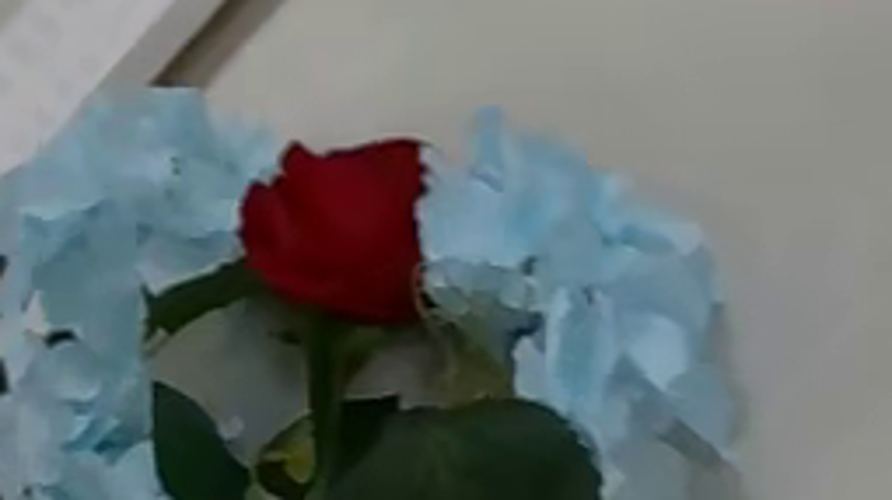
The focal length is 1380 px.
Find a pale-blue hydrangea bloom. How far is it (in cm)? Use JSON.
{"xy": [589, 298], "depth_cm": 39.4}
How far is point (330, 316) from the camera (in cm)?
48.3
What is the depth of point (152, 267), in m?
0.519
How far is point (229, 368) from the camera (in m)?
0.585
